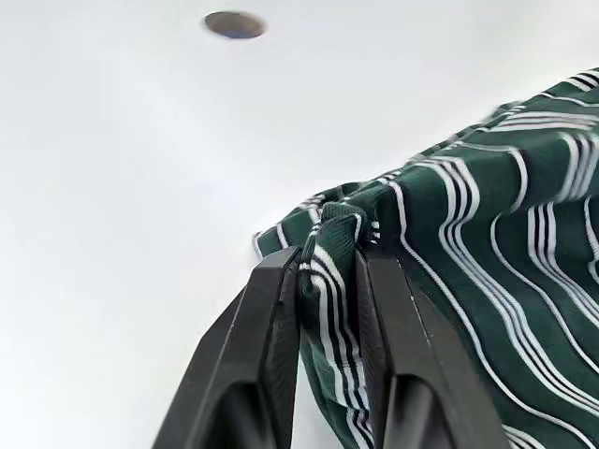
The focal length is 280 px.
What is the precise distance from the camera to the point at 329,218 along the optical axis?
0.282 feet

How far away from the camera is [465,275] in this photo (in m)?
0.122

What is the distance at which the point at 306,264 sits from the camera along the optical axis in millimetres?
78

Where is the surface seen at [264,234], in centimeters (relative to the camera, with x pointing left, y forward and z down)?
(2.4, 14.7, -0.3)

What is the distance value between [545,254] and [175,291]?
0.573 ft

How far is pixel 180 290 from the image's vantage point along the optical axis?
0.449 ft

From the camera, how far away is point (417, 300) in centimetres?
6.5

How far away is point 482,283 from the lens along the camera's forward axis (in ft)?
0.401

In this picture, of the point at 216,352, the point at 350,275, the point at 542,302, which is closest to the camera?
the point at 216,352

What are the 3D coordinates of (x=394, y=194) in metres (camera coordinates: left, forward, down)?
(-0.030, 0.100, -0.016)

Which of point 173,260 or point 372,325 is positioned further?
point 173,260

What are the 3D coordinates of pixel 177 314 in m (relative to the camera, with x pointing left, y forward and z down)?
(0.062, 0.132, 0.035)

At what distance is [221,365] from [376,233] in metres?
0.066

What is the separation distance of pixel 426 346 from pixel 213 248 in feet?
0.393

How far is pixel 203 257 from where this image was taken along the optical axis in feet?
0.480

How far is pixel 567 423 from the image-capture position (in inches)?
4.21

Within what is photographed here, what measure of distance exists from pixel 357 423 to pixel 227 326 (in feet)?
0.237

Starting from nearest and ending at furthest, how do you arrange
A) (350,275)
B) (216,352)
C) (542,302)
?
(216,352) → (350,275) → (542,302)

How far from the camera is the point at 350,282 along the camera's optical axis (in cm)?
8.0

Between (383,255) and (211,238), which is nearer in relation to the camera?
(383,255)

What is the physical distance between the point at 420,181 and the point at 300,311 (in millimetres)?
62

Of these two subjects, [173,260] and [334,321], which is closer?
[334,321]

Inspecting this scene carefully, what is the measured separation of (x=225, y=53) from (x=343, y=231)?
0.236 m
